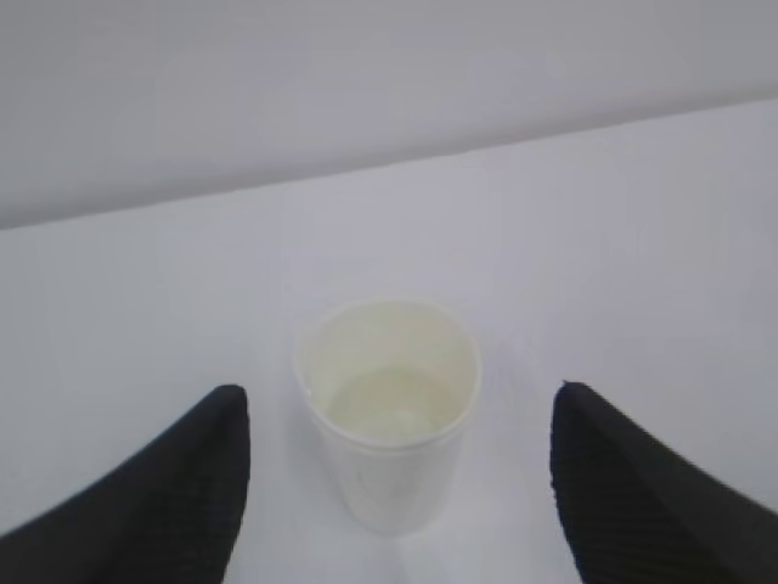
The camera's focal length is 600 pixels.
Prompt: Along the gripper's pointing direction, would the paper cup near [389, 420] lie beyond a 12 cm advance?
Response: yes

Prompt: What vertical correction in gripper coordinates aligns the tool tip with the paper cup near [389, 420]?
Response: down by 11.8 cm

